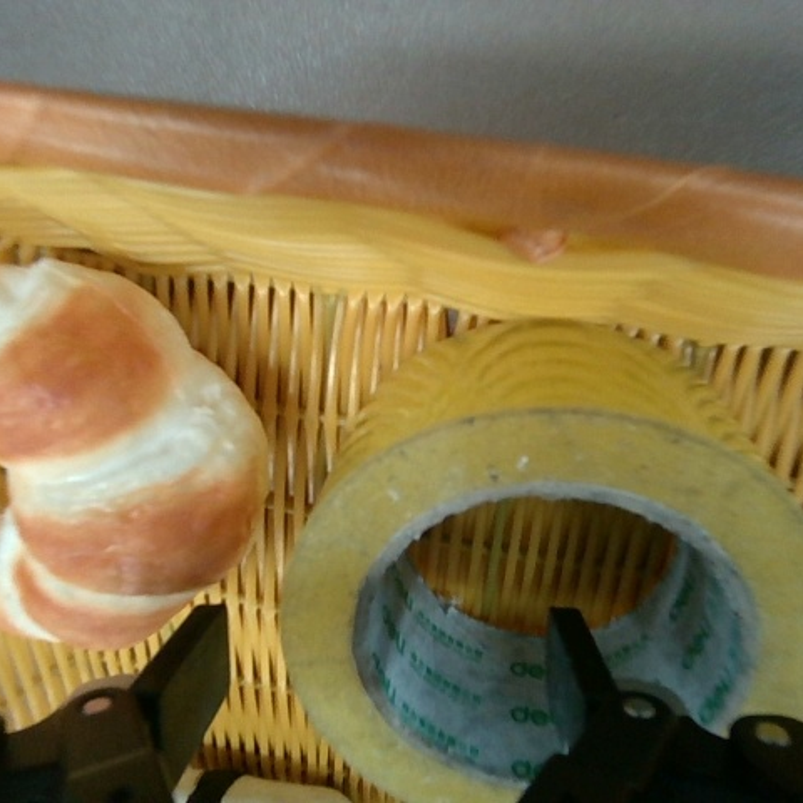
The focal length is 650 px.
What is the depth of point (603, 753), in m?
0.095
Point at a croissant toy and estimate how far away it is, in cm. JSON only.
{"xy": [87, 452], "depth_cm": 11.8}
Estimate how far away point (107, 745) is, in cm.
9.9
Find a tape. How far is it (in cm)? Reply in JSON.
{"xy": [556, 444], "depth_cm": 10.5}
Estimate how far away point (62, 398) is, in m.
0.115
